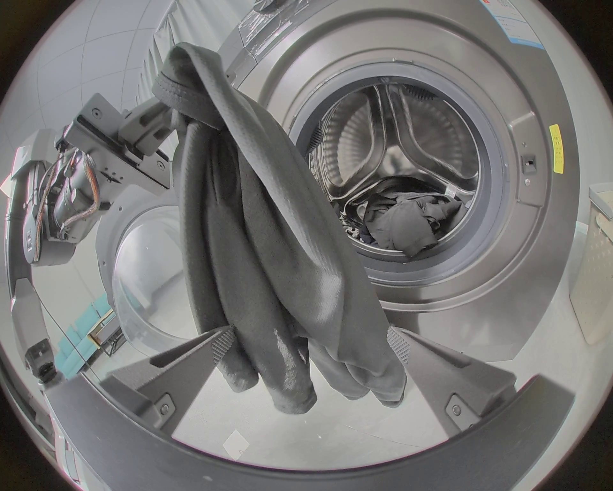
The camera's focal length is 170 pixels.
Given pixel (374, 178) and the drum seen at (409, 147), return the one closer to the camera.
drum seen at (409, 147)

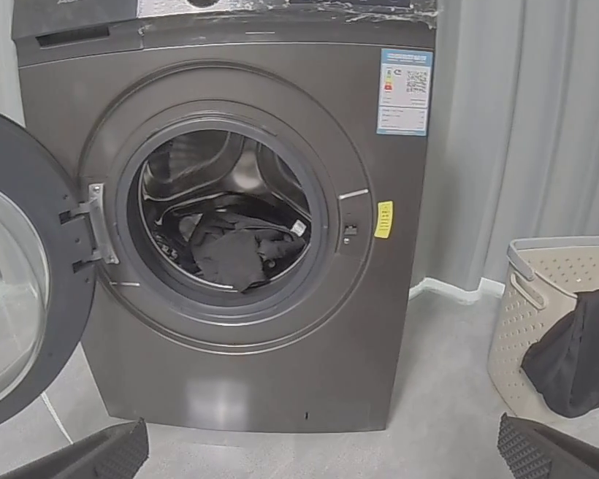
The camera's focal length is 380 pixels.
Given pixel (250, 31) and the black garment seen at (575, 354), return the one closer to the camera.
pixel (250, 31)

